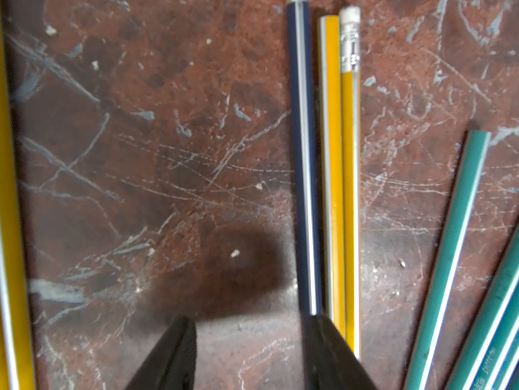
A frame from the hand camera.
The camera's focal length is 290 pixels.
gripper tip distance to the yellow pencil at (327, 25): 9.7 centimeters
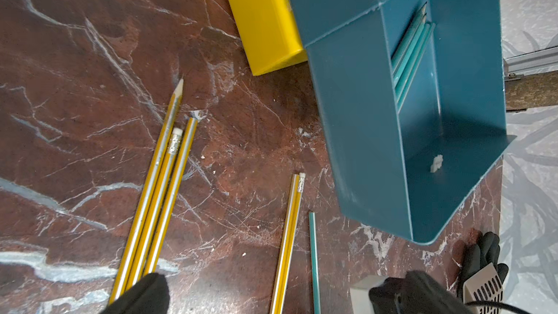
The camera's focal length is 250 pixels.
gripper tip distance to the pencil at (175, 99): 15.3 centimeters
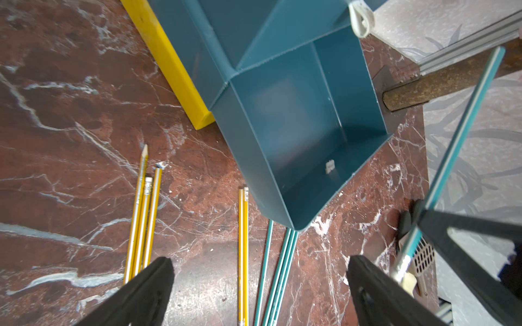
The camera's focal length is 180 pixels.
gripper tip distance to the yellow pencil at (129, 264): 18.8 centimeters
